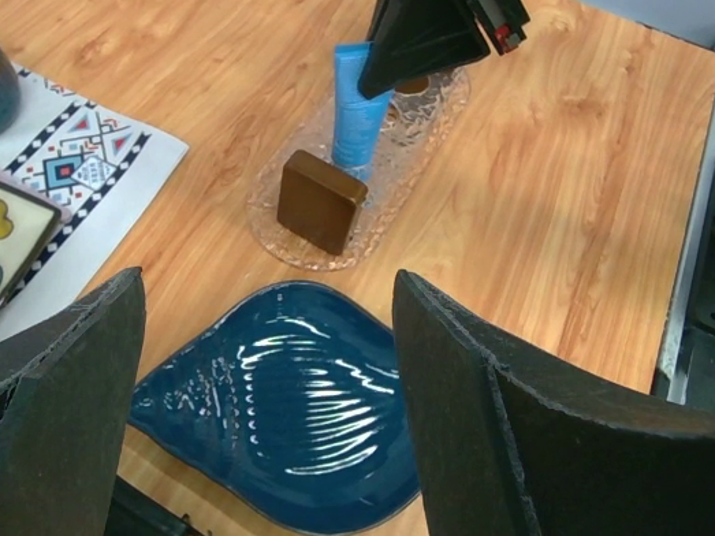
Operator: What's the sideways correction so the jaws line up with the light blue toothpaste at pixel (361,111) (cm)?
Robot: Right by 5.8 cm.
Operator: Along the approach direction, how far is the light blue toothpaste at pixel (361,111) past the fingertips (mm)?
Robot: About 214 mm.
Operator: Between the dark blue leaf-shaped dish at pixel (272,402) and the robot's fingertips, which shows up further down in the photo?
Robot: The dark blue leaf-shaped dish at pixel (272,402).
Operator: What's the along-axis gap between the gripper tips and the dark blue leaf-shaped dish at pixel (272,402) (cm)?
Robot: About 6.5 cm.
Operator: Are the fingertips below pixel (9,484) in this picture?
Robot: No.
